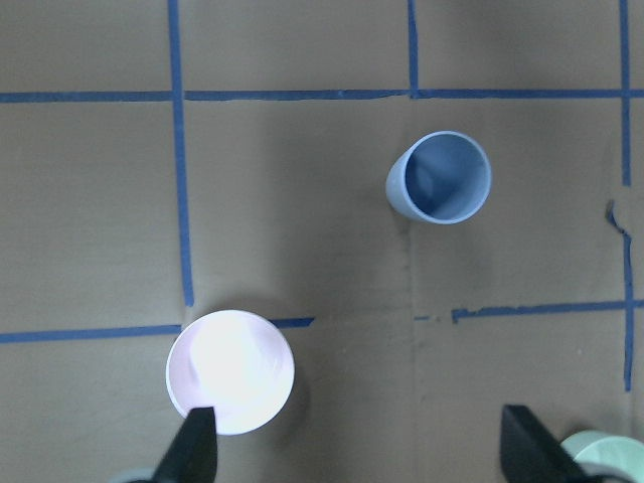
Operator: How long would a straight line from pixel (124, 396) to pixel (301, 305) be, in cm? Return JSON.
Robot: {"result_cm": 20.4}
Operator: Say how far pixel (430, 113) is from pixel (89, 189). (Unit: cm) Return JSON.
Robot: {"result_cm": 35.9}
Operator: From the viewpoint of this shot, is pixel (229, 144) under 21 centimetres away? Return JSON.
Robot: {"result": false}
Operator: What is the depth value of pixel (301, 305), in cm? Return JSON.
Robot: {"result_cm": 49.0}
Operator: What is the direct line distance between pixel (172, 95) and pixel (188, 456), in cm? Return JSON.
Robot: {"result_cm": 42.3}
